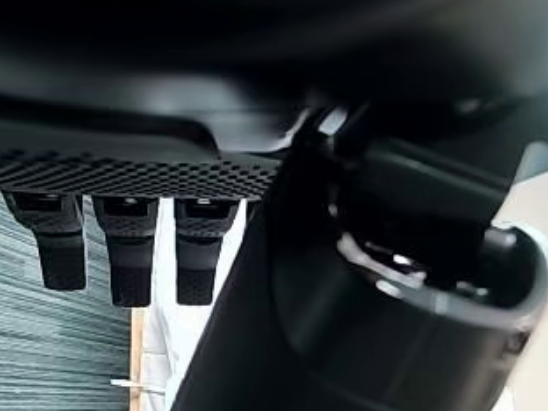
1. So how far away from us is the spot at x=155, y=173 in this picture? Measure in cm.
about 8 centimeters
2. Taking depth into account, what's the distance between the spot at x=118, y=253 and the spot at x=239, y=273? Measure in cm.
about 11 centimeters
3. What depth does the camera see the spot at x=445, y=173 at? Measure in cm.
about 7 centimeters
4. Work out which of the spot at x=118, y=253 and the spot at x=239, y=273 is closer to the camera.
the spot at x=239, y=273
5. camera to the spot at x=27, y=306 distance pls
Measure in cm.
about 93 centimeters
6. distance camera the spot at x=339, y=385
Measure in cm.
about 6 centimeters
7. What's the as-the-crow-flies distance from the spot at x=27, y=306 to the spot at x=482, y=195? Measure in cm.
about 101 centimeters
8. Could you work out the distance between the spot at x=445, y=173 and the spot at x=155, y=173? Measure in cm.
about 4 centimeters
